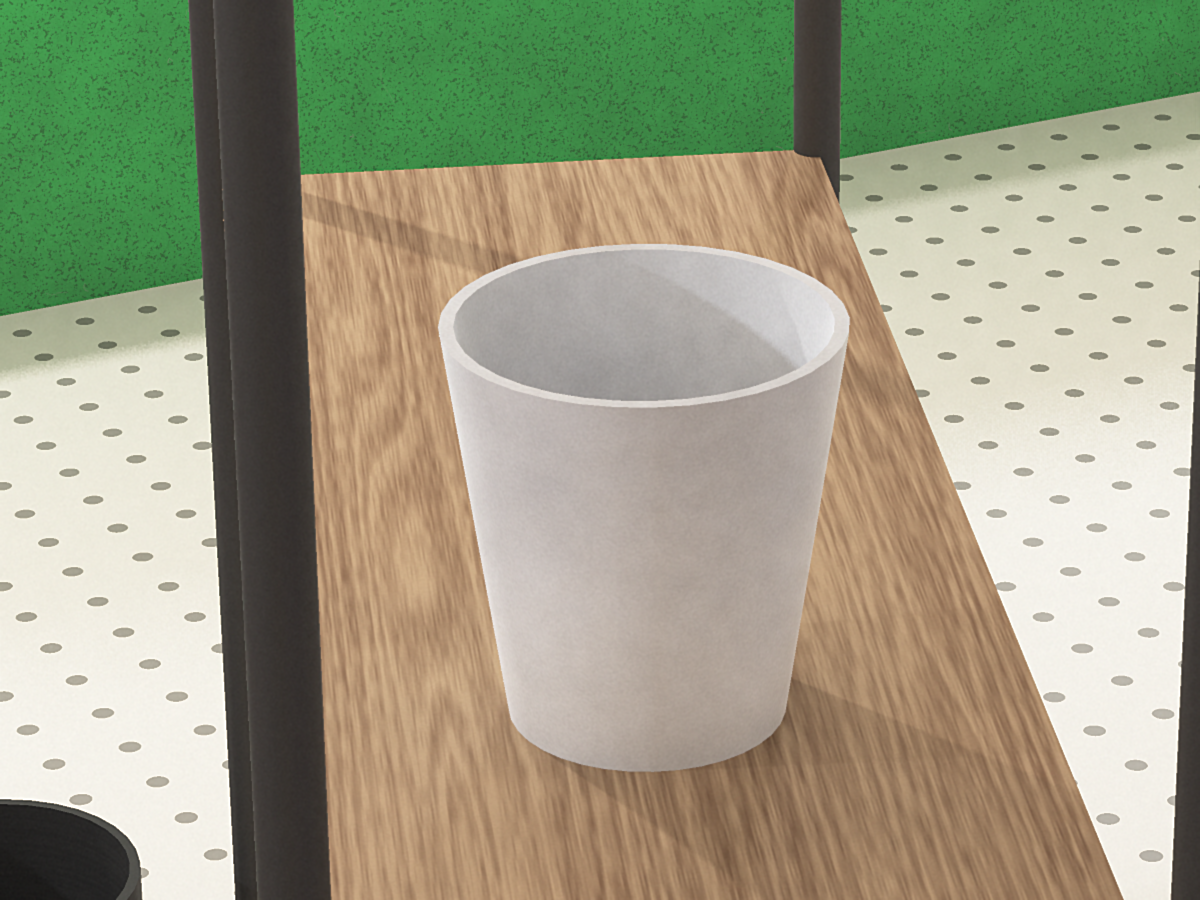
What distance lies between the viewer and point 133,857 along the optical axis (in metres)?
1.314

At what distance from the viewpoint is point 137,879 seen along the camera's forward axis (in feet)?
4.274

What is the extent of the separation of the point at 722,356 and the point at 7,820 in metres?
0.443

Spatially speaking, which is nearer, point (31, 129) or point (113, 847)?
point (113, 847)

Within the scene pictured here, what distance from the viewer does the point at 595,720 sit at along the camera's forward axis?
0.938 meters

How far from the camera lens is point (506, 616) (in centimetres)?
94.1

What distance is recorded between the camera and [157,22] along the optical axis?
6.100 feet

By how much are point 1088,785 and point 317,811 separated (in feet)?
2.486

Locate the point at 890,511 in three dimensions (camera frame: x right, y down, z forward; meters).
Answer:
(0.066, 0.014, 1.051)

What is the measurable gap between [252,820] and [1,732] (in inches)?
10.37

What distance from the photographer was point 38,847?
1347 mm

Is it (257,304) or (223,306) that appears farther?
(223,306)

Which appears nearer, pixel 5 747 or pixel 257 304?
pixel 257 304

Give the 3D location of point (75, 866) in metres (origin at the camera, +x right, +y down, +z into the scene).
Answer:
(-0.152, 0.120, 1.345)

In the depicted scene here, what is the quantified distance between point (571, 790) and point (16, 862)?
17.67 inches

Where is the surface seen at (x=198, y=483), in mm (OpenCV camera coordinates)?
(-150, 12, 1734)

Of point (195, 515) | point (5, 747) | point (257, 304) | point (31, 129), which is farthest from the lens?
point (31, 129)

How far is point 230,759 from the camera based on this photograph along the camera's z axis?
4.302 ft

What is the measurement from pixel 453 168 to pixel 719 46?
74.3 cm

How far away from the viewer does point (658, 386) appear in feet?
3.198

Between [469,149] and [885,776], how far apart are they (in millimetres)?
1028

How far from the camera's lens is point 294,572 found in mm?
768

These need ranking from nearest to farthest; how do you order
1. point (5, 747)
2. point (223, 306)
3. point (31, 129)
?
1. point (223, 306)
2. point (5, 747)
3. point (31, 129)
